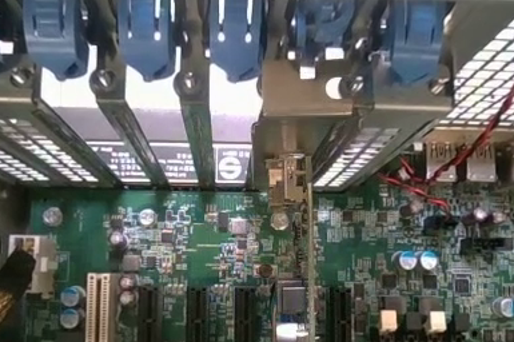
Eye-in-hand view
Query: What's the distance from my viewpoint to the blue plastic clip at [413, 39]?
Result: 5 in
